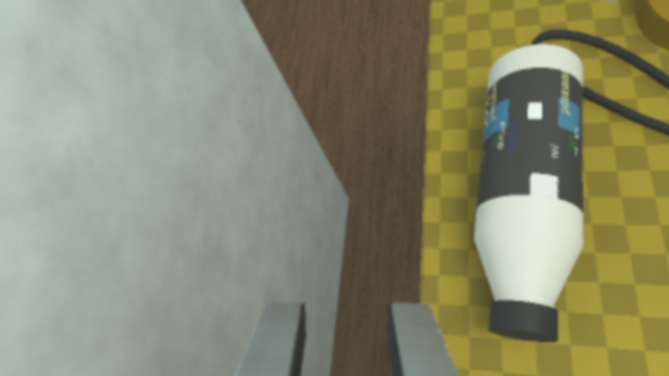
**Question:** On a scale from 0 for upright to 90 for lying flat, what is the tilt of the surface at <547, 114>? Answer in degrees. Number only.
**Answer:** 80

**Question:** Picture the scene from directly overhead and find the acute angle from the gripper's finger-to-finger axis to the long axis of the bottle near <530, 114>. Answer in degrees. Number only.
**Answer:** 79

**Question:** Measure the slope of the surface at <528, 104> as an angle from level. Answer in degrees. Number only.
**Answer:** 10

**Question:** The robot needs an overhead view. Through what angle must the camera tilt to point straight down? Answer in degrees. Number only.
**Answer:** 30

